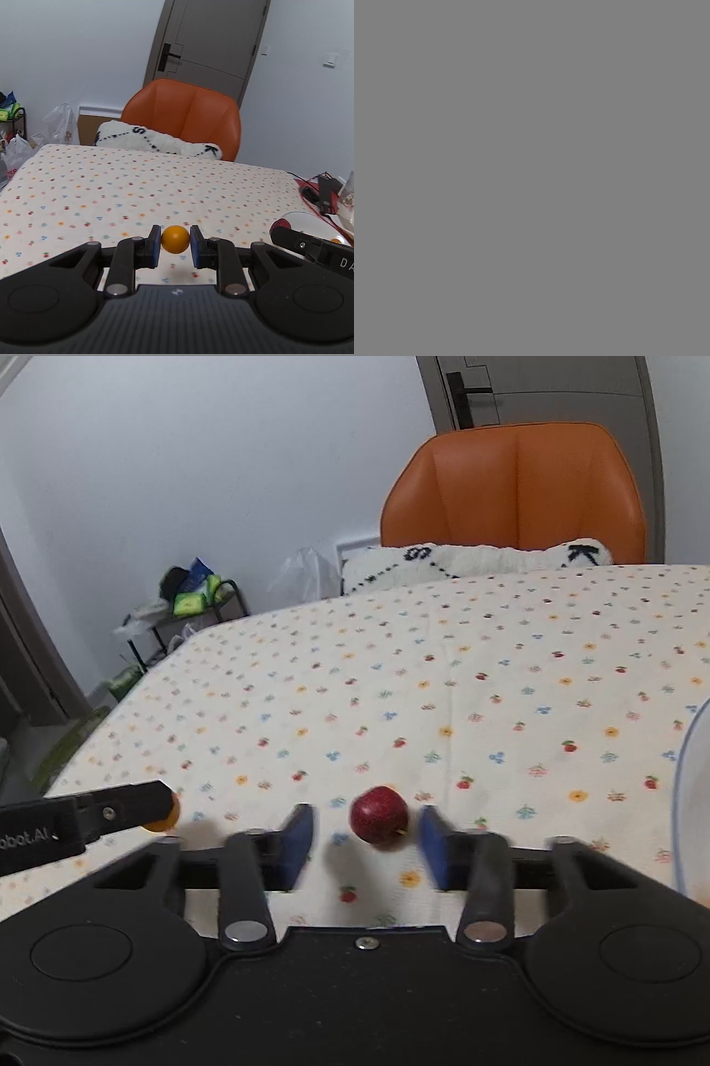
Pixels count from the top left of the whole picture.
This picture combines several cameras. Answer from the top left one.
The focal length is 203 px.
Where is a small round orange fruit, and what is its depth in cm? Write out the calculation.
Pixel: (175, 239)
Opposite edges: (175, 225), (175, 254)
Size in pixels = 254 - 225 = 29 px
Real size: about 2.1 cm
Distance = focal length * real size / size in pixels = 203 * 2.1 / 29 = 14.7 cm
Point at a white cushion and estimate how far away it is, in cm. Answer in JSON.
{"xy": [157, 142], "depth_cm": 71.7}
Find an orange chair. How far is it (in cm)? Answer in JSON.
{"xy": [187, 120], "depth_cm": 80.6}
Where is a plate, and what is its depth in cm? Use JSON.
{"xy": [304, 219], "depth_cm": 32.4}
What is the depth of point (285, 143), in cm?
119.6
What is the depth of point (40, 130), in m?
1.440
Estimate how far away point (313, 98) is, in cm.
93.4
